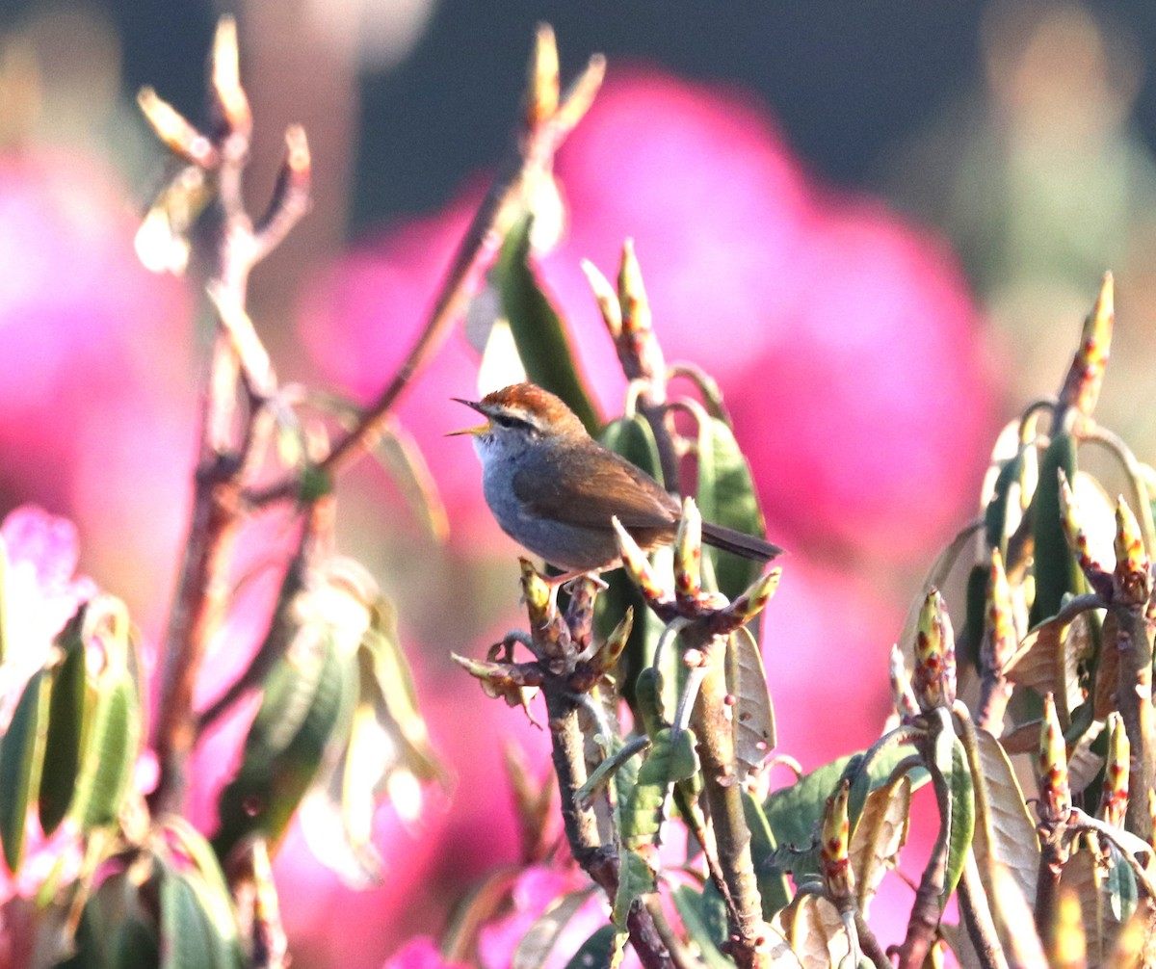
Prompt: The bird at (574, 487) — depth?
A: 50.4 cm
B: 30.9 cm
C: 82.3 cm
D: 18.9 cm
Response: C

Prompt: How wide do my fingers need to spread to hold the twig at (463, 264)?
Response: 0.7 cm

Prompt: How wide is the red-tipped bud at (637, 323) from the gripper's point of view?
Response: 0.8 cm

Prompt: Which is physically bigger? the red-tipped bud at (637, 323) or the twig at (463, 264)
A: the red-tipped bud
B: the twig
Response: B

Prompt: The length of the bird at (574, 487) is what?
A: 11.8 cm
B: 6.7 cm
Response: A

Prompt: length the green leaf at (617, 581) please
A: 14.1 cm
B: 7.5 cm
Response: B

